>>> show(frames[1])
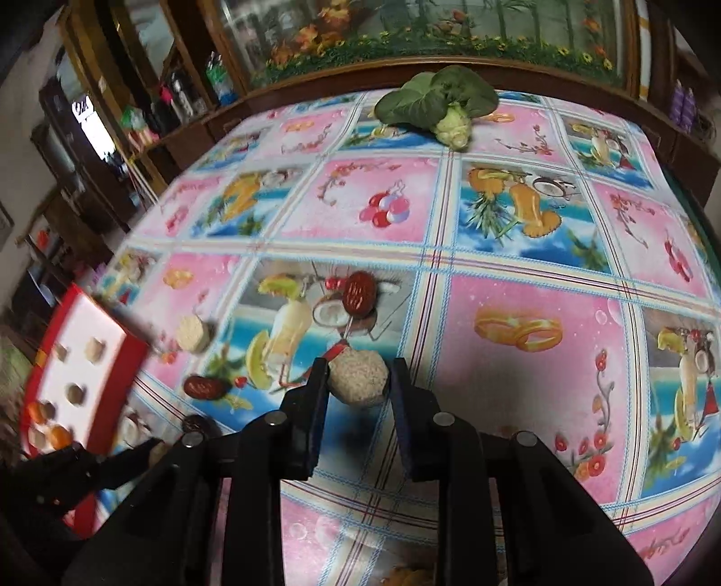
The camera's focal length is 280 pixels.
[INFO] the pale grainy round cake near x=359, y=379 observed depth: 11.3 cm.
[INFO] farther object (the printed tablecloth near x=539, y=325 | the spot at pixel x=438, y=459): The printed tablecloth near x=539, y=325.
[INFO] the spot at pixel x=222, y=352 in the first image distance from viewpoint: 17.5 cm.
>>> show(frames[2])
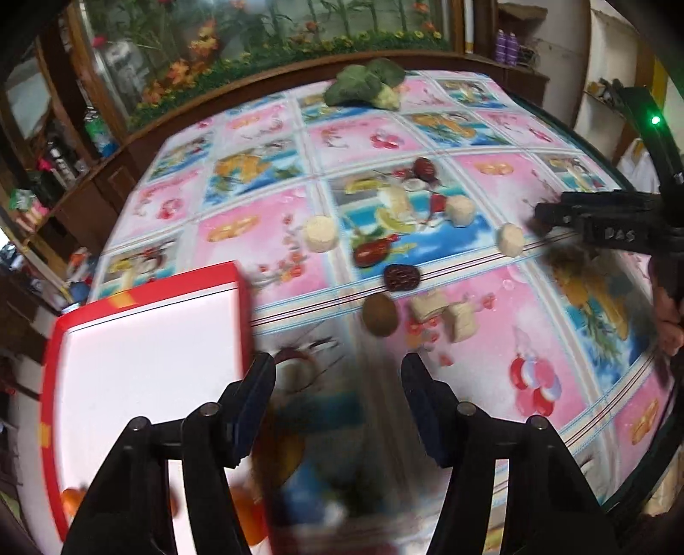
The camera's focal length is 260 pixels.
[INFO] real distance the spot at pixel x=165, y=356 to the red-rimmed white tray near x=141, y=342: 3.5 cm.
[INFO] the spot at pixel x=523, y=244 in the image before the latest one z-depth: 16.7 cm.
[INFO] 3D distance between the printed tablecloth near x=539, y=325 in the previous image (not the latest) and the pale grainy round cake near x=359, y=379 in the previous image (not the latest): 10.7 cm.
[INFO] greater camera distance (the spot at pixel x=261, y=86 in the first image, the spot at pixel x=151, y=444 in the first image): The spot at pixel x=261, y=86 in the first image.
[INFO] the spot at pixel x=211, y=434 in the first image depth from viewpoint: 13.6 cm.
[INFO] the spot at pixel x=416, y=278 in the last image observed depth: 16.8 cm.
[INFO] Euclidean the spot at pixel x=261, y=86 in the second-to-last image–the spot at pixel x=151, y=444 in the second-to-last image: 148.8 cm.
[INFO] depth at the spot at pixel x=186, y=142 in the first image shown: 115.8 cm.
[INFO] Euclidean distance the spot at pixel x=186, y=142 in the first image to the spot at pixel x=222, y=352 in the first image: 159.2 cm.
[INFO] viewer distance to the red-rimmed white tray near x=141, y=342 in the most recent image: 17.2 cm.
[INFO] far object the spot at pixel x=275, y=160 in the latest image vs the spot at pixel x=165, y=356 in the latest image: The spot at pixel x=275, y=160 in the latest image.
